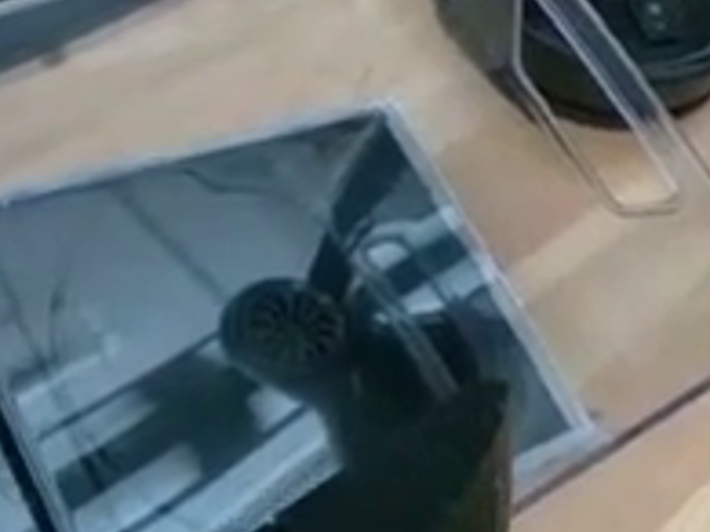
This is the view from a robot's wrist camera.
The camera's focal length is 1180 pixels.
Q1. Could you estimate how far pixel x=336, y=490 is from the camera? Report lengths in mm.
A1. Its depth is about 82 mm.

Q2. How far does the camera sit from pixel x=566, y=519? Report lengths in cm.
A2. It's 36.1 cm away.

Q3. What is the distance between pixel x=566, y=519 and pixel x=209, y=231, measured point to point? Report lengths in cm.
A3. I'd say 13.8 cm.

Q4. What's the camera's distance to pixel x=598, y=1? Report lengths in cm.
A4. It's about 42.5 cm away.

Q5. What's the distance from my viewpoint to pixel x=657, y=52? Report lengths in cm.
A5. About 42.1 cm.

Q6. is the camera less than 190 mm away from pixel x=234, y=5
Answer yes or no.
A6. no

